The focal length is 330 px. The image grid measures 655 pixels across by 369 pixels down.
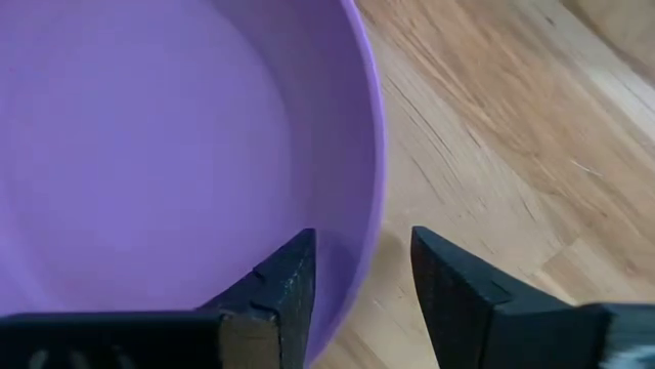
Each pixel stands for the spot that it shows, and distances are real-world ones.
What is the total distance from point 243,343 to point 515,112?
0.106 metres

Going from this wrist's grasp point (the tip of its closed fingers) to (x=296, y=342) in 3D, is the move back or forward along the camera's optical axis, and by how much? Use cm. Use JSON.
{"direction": "back", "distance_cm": 3.5}

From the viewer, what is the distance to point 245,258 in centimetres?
12.9

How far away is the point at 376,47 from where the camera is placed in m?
0.115

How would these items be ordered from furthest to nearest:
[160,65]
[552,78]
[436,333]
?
[160,65] → [552,78] → [436,333]

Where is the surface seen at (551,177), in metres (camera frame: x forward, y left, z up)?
(0.108, -0.071, 0.002)

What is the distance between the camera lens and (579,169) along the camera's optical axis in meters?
0.106

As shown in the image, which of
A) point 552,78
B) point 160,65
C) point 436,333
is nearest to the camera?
point 436,333

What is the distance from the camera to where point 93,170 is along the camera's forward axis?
0.457 feet

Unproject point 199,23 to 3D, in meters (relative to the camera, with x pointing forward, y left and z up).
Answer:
(0.125, 0.051, 0.061)

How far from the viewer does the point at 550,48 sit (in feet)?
0.342

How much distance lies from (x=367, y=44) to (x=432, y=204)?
0.058 meters

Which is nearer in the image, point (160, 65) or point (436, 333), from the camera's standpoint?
point (436, 333)

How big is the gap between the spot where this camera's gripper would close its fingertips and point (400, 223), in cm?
1.7

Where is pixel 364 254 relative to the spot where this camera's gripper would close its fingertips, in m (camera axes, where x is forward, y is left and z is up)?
(0.001, 0.000, -0.004)

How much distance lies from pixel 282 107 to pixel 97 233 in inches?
3.87

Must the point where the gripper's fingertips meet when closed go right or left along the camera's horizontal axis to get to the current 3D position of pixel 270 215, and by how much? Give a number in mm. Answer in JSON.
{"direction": "left", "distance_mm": 34}

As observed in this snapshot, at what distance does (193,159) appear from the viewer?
0.427 feet

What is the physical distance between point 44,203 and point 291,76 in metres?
0.125

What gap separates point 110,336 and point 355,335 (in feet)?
0.341

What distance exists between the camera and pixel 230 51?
12.3 centimetres

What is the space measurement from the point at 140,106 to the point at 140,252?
2.37 inches

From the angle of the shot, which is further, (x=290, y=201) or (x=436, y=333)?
(x=290, y=201)

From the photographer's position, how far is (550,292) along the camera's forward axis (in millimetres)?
111

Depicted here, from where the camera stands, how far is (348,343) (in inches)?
4.97

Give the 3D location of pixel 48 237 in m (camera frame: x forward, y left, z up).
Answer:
(0.146, 0.127, -0.023)
